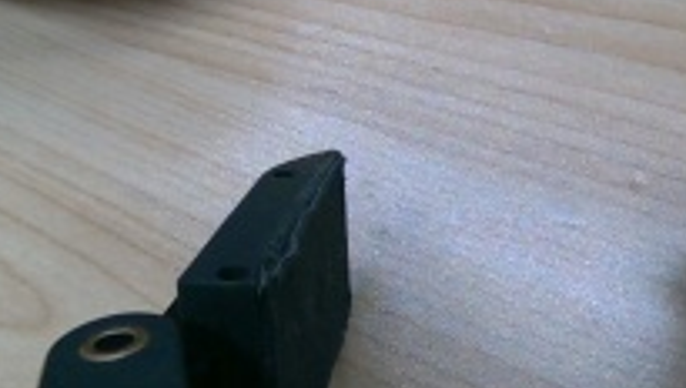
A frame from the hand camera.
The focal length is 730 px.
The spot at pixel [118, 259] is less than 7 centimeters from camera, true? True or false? False.
